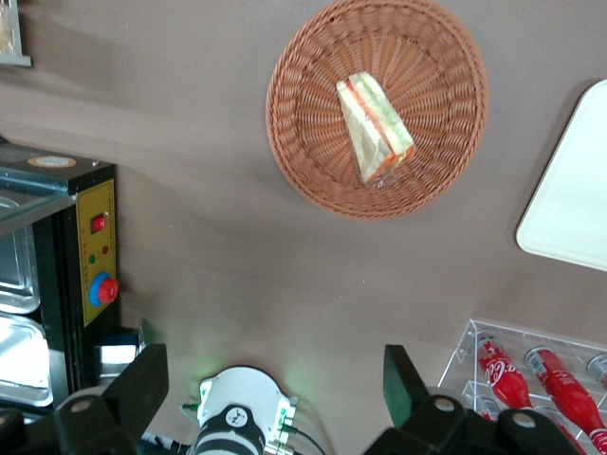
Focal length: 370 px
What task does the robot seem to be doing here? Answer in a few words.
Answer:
Handling food and drinks
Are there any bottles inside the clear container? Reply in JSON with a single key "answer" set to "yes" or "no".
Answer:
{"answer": "yes"}
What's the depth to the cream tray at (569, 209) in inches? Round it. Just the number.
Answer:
22
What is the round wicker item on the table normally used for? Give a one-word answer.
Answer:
Holding
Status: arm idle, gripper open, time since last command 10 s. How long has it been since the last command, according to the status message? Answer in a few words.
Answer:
10 seconds
